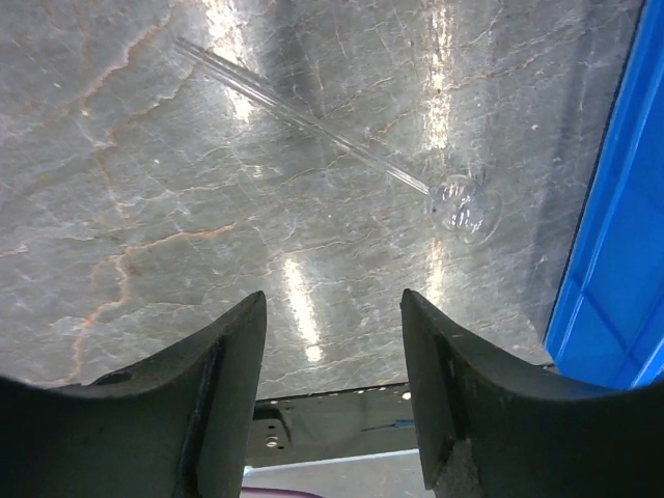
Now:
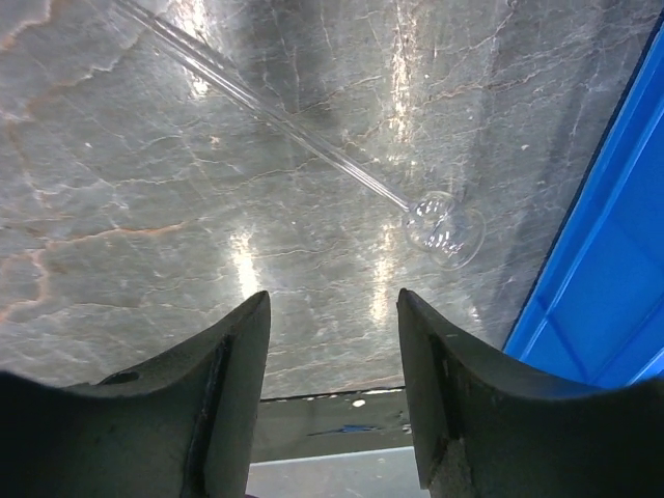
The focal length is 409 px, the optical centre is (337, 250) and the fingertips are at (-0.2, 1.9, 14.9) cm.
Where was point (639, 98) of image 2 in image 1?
[638, 68]
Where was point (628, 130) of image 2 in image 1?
[632, 99]
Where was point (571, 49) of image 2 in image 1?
[563, 32]
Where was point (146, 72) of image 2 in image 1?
[200, 96]
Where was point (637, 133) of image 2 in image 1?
[639, 100]
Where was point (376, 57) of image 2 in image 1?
[386, 61]
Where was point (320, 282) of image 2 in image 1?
[358, 272]
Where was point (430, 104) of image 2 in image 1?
[439, 96]
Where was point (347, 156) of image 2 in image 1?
[371, 150]
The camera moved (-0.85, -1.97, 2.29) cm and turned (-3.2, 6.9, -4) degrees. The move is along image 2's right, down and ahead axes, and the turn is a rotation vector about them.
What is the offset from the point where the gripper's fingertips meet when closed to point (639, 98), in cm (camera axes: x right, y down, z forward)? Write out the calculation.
Same point in image 1: (638, 68)
Lens distortion: small
Corrected for the turn = (638, 68) rotated by (3.2, -6.9, 4) degrees = (586, 74)
Parallax in x = 586 - 639 = -53 px
Pixels from centre = 586 - 337 = 249 px
Depth = (focal length × move right - pixels from centre × move ahead) / parallax = (409 × (-0.85) - 249 × 2.29) / (-53) = (-347.65 - 570.21) / (-53) = -917.86 / (-53) = 17.3 cm
Right of the camera ≈ 13.0 cm
Down from the camera ≈ -6.6 cm
From the fingertips = (right, down, depth) - fingertips = (13.0, -6.6, 17.3) - (-0.2, 1.9, 14.9) = (13.2, -8.5, 2.4) cm
If I closed now, would that point be between the fingertips? no
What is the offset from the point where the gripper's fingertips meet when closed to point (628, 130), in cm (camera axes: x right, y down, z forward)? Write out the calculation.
Same point in image 1: (632, 99)
Lens distortion: small
Corrected for the turn = (632, 99) rotated by (3.2, -6.9, 4) degrees = (577, 103)
Parallax in x = 577 - 628 = -51 px
Pixels from centre = 577 - 337 = 240 px
Depth = (focal length × move right - pixels from centre × move ahead) / parallax = (409 × (-0.85) - 240 × 2.29) / (-51) = (-347.65 - 549.6) / (-51) = -897.25 / (-51) = 17.6 cm
Right of the camera ≈ 12.7 cm
Down from the camera ≈ -5.3 cm
From the fingertips = (right, down, depth) - fingertips = (12.7, -5.3, 17.6) - (-0.2, 1.9, 14.9) = (12.9, -7.2, 2.7) cm
If I closed now, would that point be between the fingertips? no
